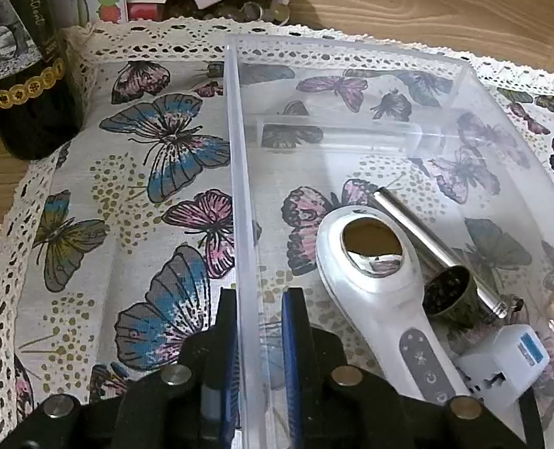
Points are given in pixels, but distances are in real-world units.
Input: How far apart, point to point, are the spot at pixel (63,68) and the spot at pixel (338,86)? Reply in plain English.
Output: Around 187 millimetres, point to point.
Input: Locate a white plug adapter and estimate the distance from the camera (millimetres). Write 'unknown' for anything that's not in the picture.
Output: (505,364), 135 millimetres
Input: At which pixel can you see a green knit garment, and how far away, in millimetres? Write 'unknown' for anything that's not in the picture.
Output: unknown
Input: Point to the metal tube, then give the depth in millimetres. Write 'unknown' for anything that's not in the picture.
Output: (429,238), 199 millimetres
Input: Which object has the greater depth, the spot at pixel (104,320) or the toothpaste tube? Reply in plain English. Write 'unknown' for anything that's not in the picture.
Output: unknown
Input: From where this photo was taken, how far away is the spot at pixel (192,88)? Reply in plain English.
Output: Around 272 millimetres.
